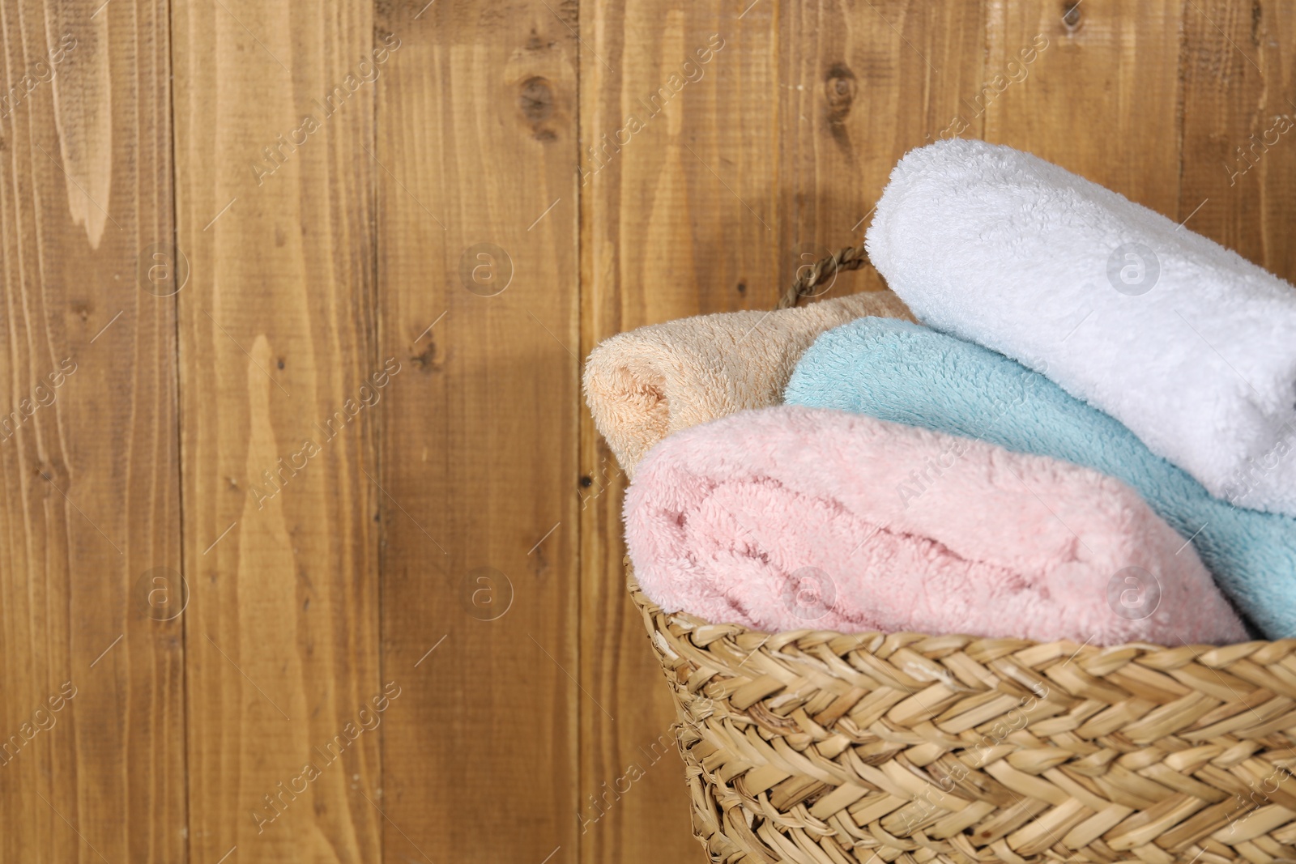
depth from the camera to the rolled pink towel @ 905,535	17.6 inches
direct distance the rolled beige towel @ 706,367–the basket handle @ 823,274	5.0 inches
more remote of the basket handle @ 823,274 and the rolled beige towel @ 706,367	the basket handle
